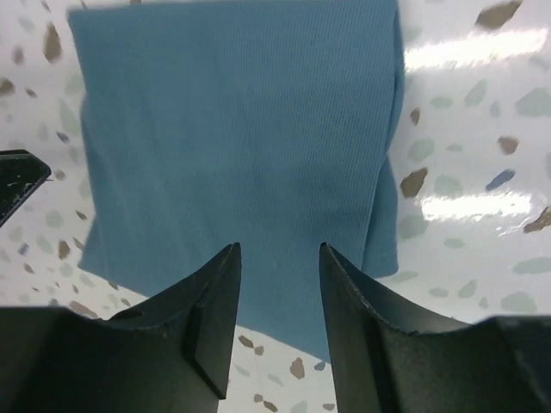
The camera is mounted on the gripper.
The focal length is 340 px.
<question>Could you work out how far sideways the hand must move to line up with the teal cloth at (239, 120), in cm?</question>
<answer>2.4 to the left</answer>
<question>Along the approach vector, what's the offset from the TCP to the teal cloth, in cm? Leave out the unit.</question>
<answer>8.7</answer>
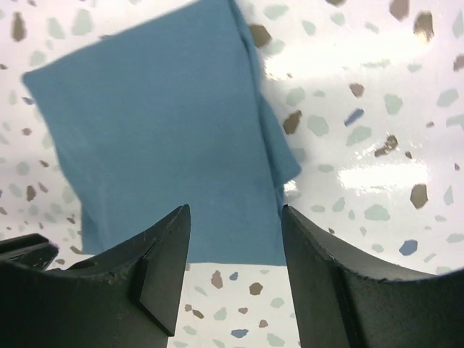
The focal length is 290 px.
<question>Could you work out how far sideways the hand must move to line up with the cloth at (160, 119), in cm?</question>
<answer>6.3 to the left</answer>
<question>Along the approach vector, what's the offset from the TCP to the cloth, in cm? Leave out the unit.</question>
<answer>10.6</answer>
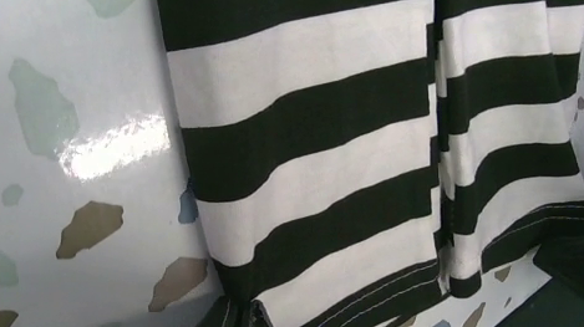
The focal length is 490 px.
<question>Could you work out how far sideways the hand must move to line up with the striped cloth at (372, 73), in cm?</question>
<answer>4.1 to the right</answer>
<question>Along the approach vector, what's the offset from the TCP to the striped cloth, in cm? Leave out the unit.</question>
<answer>5.2</answer>
